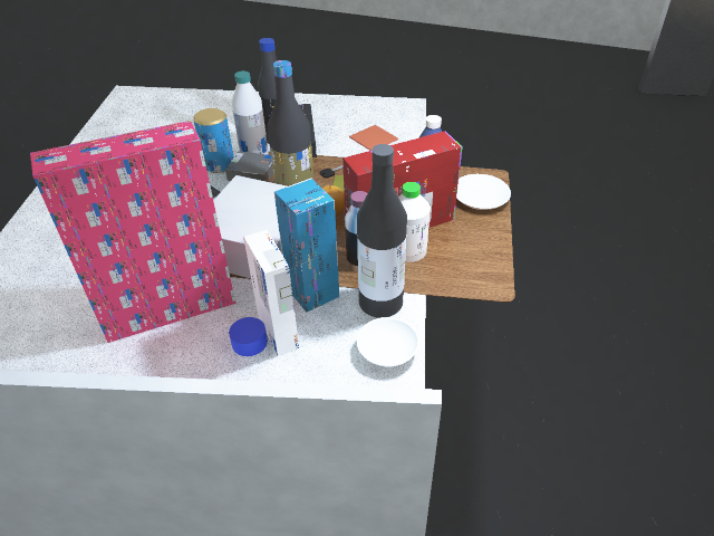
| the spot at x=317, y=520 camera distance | 36.4 inches. |
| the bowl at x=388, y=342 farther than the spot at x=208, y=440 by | 7.9 inches. |
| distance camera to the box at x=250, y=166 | 51.8 inches. |
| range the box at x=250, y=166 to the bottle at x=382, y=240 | 19.8 inches. |
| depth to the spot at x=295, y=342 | 38.5 inches. |
